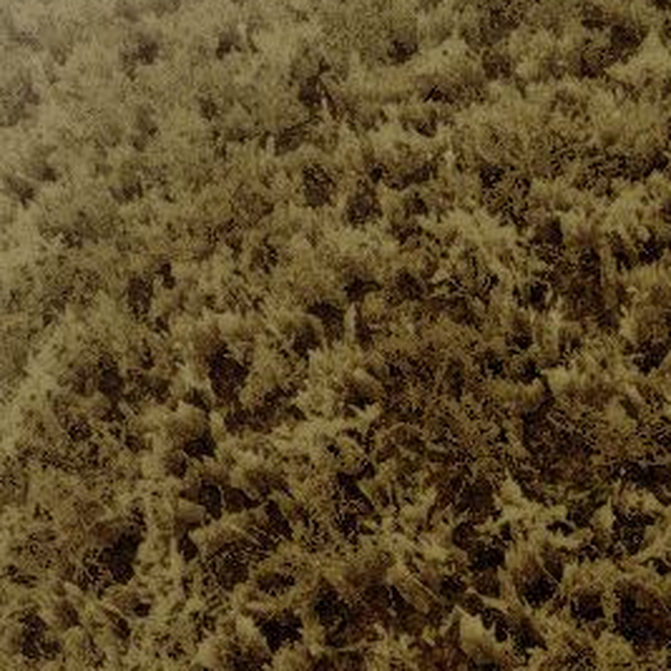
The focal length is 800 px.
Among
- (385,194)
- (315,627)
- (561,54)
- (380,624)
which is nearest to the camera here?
(315,627)

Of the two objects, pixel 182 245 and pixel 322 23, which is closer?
pixel 182 245

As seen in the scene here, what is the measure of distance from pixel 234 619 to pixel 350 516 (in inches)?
30.0

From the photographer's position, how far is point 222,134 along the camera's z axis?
19.7 ft

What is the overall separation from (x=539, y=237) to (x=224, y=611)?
2769 mm

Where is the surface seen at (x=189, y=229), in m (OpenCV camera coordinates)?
(-1.06, -0.77, 5.69)

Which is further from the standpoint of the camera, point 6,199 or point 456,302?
point 6,199

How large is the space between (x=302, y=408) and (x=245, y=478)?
48cm

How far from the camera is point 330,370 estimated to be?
4.66 metres

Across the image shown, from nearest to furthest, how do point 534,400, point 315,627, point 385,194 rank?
point 315,627 → point 534,400 → point 385,194

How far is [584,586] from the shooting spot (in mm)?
3744

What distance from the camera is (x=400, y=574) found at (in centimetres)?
382

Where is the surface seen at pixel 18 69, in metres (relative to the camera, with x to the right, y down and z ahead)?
(-3.30, -2.76, 7.69)

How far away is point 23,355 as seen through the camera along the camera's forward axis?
5.29 meters

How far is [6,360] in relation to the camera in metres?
5.18

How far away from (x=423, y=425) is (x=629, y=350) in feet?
3.74

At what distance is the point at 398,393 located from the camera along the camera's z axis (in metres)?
4.74

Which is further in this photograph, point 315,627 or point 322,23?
point 322,23

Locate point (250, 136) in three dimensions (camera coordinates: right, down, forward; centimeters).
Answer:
(-70, -163, 636)

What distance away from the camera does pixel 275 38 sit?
5.88 metres

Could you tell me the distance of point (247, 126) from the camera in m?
6.14

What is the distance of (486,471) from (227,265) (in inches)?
73.8

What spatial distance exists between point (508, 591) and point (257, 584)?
47.7 inches
